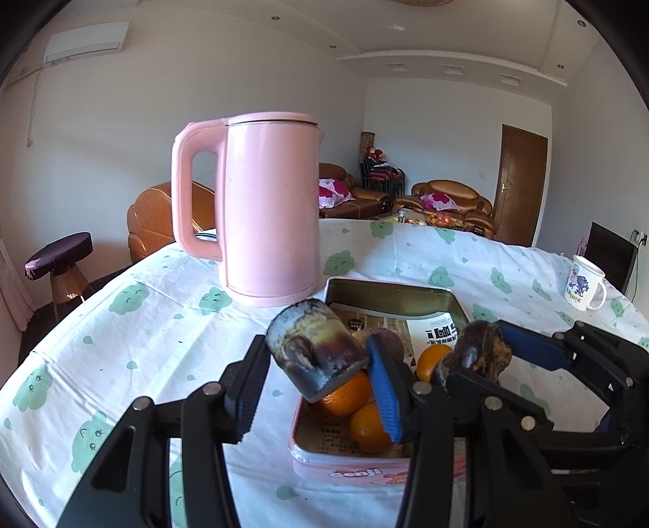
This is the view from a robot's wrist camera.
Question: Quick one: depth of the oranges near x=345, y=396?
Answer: 14.6 cm

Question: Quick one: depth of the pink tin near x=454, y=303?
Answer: 24.7 cm

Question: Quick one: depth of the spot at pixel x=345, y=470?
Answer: 10.6 cm

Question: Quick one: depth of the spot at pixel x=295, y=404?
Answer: 17.9 cm

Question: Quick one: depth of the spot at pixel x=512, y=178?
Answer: 293.4 cm

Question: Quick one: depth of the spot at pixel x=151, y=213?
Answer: 119.6 cm

